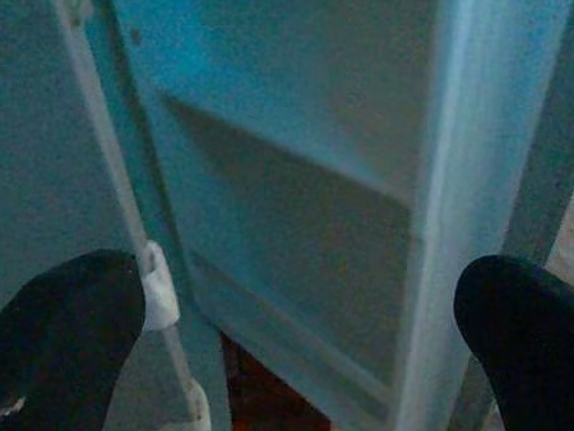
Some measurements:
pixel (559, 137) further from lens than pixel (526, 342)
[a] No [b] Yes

b

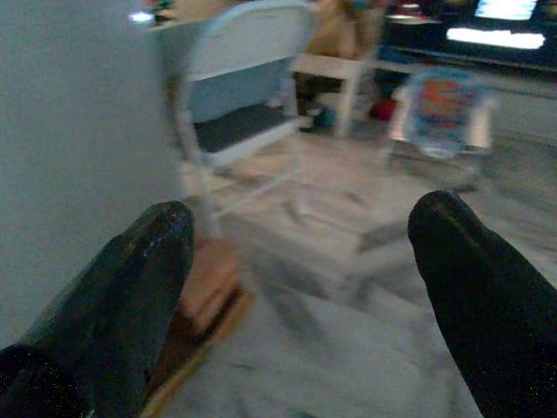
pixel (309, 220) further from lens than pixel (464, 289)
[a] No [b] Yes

b

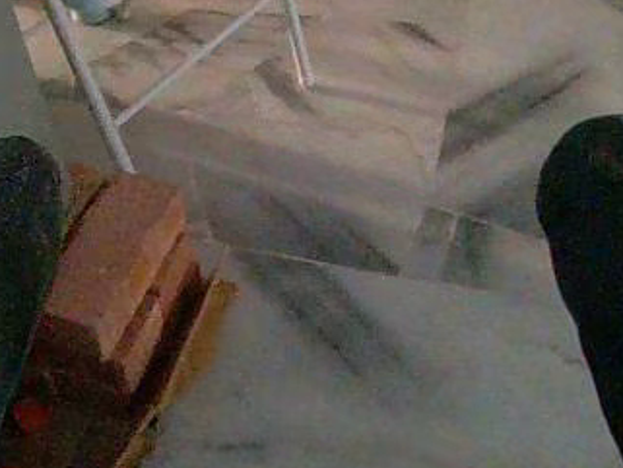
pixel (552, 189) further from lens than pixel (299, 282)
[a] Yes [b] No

b

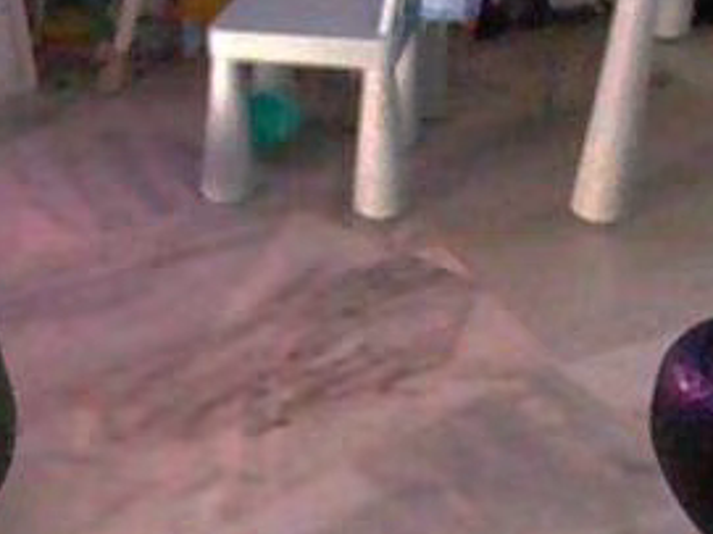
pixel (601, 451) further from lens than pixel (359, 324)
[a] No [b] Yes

a

